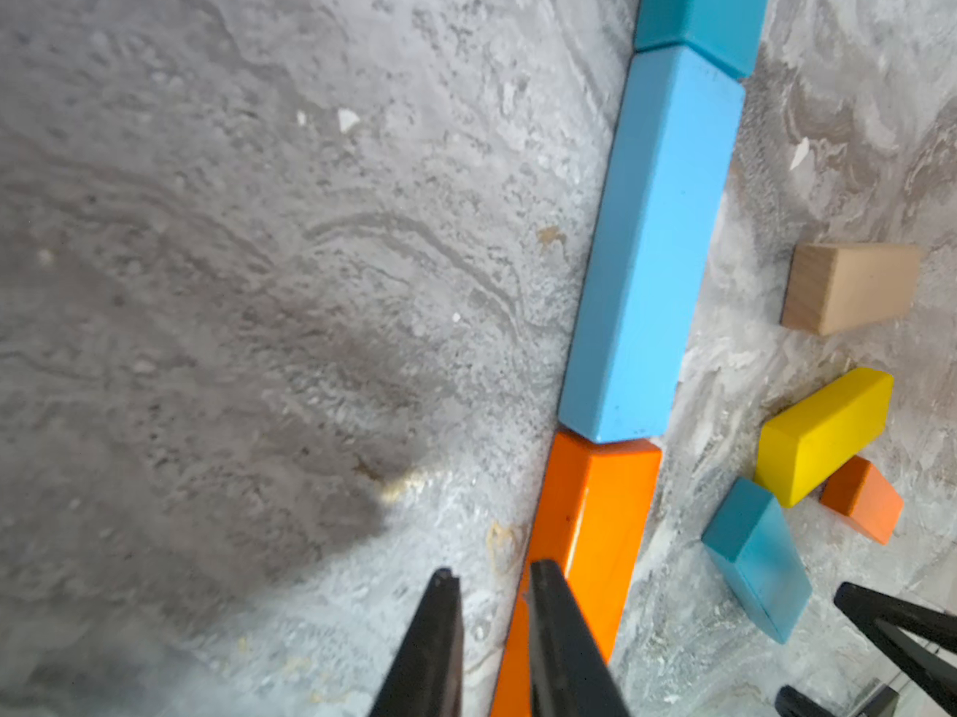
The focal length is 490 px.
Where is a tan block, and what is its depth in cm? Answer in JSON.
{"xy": [851, 287], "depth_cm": 18.0}
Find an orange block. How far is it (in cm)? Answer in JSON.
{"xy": [861, 493], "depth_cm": 24.2}
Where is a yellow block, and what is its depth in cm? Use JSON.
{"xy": [822, 430], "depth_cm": 19.4}
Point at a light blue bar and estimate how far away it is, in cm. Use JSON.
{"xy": [680, 108], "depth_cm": 10.8}
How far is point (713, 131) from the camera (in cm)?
11.6
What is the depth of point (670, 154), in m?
0.109
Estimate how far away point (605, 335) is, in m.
0.115
